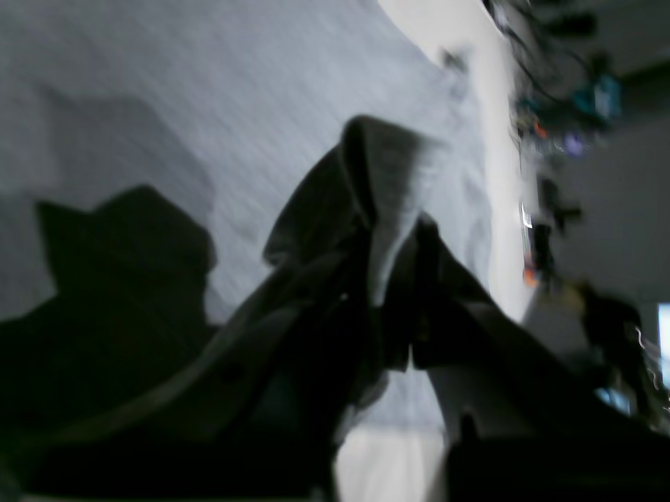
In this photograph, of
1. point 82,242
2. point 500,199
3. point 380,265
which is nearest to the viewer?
point 380,265

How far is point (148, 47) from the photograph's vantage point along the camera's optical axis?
15.5 centimetres

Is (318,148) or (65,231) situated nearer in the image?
(65,231)

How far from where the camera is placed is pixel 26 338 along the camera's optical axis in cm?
12.7

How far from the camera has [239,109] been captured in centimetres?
18.9

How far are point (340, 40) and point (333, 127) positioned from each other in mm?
59

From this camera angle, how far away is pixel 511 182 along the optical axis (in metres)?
0.664

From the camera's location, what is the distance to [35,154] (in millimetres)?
129

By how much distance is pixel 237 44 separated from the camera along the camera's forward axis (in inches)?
7.39

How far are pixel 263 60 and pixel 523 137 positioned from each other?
70.7 centimetres

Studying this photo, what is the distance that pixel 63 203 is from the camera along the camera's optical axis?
0.135 m

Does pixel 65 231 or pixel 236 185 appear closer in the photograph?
pixel 65 231

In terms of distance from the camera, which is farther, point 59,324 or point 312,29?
point 312,29

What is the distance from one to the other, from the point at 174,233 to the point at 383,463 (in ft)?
0.813

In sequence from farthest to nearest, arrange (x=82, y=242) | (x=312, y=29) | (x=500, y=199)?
(x=500, y=199) → (x=312, y=29) → (x=82, y=242)

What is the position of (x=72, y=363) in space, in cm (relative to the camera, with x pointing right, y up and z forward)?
(-8.5, -3.7, 13.6)

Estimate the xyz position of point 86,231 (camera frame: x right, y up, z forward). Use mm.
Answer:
(-83, 6, 140)

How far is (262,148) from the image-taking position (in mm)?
201

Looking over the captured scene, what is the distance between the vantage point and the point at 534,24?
2.849 feet

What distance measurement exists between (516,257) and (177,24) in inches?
27.14

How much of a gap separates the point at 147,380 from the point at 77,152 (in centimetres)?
8.5

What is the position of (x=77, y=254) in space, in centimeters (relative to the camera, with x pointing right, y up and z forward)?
(-8.5, -0.1, 13.8)
